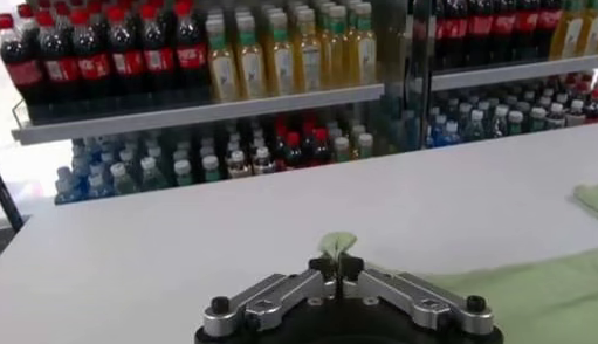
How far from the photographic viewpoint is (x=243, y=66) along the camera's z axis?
0.922 meters

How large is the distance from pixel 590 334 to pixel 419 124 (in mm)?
743

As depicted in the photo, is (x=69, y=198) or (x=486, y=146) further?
(x=69, y=198)

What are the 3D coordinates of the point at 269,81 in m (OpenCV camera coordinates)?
(-0.073, -0.228, 0.967)

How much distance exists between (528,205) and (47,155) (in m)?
1.583

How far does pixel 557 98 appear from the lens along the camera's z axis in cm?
122.4

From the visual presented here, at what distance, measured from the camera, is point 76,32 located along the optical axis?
32.74 inches

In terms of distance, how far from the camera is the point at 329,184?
454 millimetres

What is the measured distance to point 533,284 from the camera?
302mm

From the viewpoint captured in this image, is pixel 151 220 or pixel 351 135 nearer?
pixel 151 220

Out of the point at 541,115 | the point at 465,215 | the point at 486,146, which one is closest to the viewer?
the point at 465,215

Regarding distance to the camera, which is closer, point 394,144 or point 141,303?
point 141,303

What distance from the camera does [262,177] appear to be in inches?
18.79

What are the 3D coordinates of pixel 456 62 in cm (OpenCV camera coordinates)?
(43.7, -30.2, 103.9)

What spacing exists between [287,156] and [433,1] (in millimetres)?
512

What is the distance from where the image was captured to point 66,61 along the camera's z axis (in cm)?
84.4

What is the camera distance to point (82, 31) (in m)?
0.833

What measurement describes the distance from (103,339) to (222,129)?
923 mm

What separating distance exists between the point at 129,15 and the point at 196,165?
1.308 feet

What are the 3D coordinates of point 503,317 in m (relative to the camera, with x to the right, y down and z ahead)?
(0.152, 0.108, 0.278)

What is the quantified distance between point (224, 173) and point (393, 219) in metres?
0.742

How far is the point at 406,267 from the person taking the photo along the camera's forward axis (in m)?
0.331

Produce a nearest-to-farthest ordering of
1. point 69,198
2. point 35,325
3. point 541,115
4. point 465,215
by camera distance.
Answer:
point 35,325 → point 465,215 → point 69,198 → point 541,115
